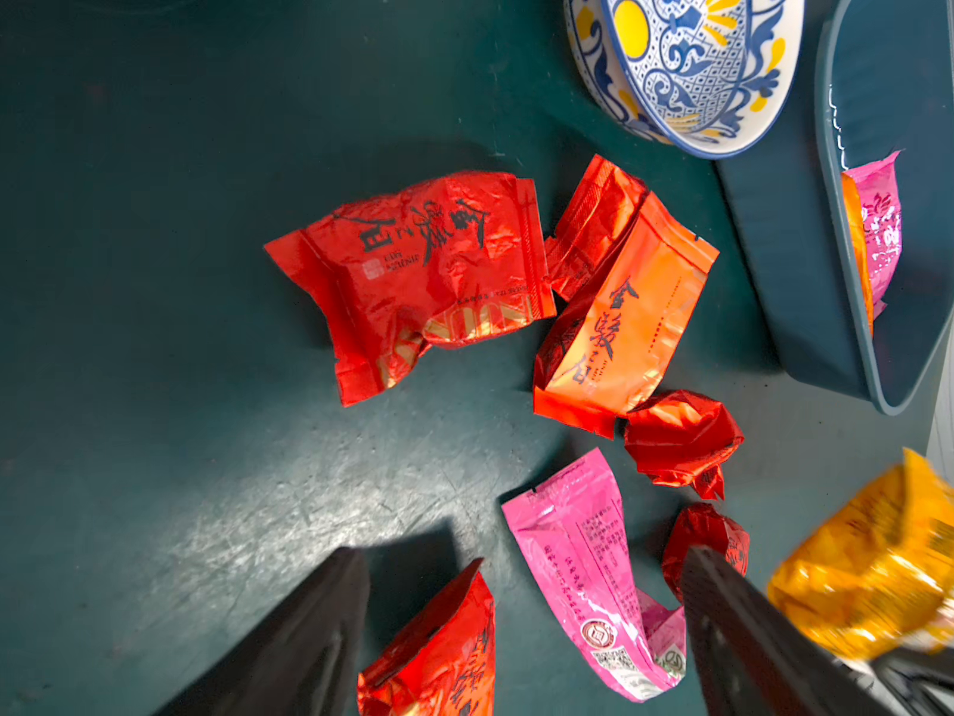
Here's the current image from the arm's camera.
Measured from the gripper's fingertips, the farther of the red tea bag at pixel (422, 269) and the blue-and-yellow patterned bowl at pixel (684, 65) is the blue-and-yellow patterned bowl.
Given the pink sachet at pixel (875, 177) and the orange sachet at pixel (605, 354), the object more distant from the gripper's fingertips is the pink sachet.
